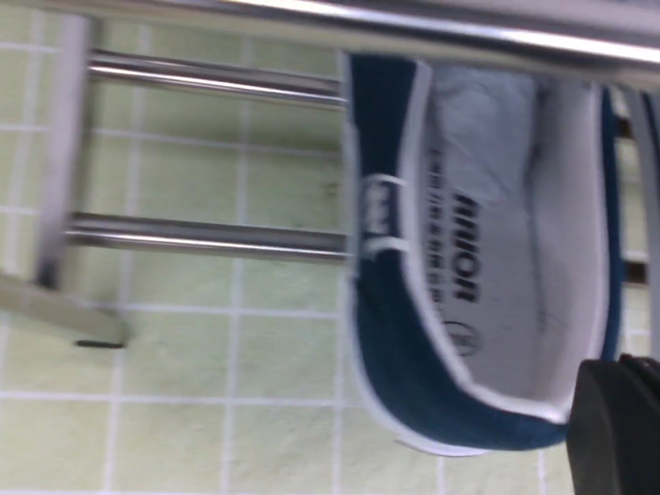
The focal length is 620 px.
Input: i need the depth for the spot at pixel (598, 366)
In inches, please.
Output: 4.2 in
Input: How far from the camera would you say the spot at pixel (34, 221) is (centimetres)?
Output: 28.6 cm
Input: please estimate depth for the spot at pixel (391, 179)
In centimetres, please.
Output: 15.2 cm
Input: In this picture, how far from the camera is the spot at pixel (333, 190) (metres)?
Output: 0.302 m
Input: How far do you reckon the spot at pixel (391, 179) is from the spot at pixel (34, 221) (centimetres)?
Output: 19.7 cm
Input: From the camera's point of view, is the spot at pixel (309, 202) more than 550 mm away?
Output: no
